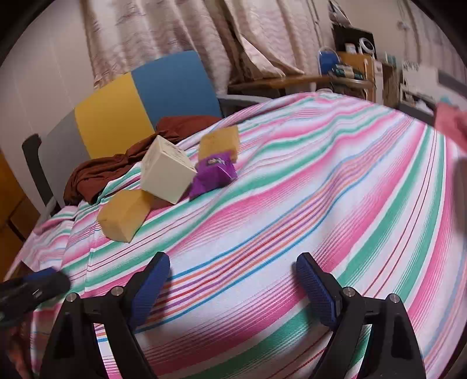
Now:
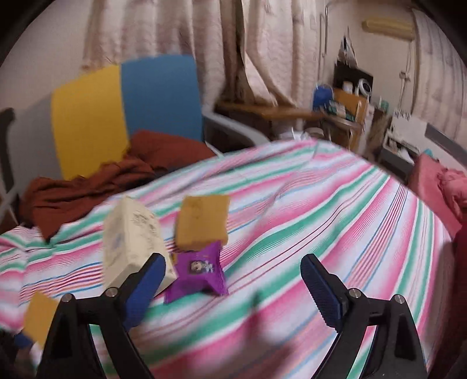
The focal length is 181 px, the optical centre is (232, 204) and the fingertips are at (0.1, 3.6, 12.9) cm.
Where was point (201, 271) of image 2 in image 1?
[215, 162]
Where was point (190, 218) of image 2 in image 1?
[208, 144]
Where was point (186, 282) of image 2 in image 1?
[204, 173]
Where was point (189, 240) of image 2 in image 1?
[208, 155]
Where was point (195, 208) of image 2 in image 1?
[212, 138]
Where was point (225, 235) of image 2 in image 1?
[234, 147]
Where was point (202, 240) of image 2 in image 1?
[217, 152]
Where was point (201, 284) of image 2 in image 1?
[215, 172]
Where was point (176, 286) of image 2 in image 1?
[197, 180]
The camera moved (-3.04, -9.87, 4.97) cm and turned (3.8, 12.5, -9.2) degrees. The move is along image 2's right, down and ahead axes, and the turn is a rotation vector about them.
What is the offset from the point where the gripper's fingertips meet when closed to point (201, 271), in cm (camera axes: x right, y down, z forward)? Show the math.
Same point in image 1: (215, 162)
Lens distortion: small
Without the rotation = (215, 162) rotated by (-3.8, -12.5, 9.2) degrees = (181, 168)
Shift in y = 168 - 271 = -103 px
Pixels from centre = 168 - 204 = -36 px
Depth = (focal length · move down - pixels from centre · move ahead) / shift = (181 · (-9.87) - (-36) · 4.97) / (-103) = (-1786.47 - (-178.92)) / (-103) = -1607.55 / (-103) = 15.6 cm
Right of the camera ≈ -2.8 cm
Down from the camera ≈ 6.1 cm
Offset = (right, down, depth) - fingertips = (-2.8, 6.1, 15.6) - (0.1, 3.6, 12.9) = (-2.9, 2.5, 2.7) cm
Between the fingers? no
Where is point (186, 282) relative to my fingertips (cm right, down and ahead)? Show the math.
Same point in image 1: (204, 173)
Lens distortion: too large to triangulate
Depth by eye ≈ 14.6 cm
Right of the camera ≈ -4.1 cm
Down from the camera ≈ 7.0 cm
Offset = (right, down, depth) - fingertips = (-4.1, 7.0, 14.6) - (0.1, 3.6, 12.9) = (-4.2, 3.4, 1.7) cm
Between the fingers? no
